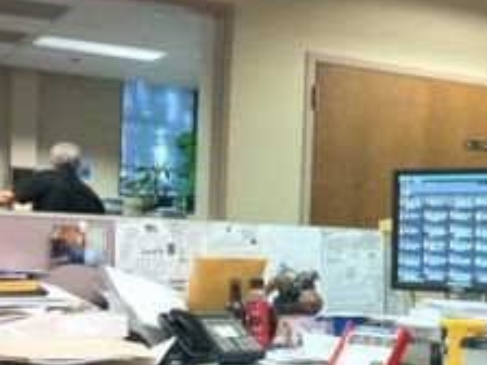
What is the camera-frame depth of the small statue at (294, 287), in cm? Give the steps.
Edges: (266, 290), (318, 290)
True span across the view ≈ 14.7 cm
Apparent span = 318 − 266 = 52 px
Focal length ≈ 920 px
Distance from the camera = focal length × true span / apparent span = 920 × 14.7 / 52 = 260.1 cm
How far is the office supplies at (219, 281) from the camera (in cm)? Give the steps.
Edges: (188, 275), (264, 275)
True span across the view ≈ 20.2 cm
Apparent span = 264 − 188 = 76 px
Distance from the camera = focal length × true span / apparent span = 920 × 20.2 / 76 = 244.5 cm
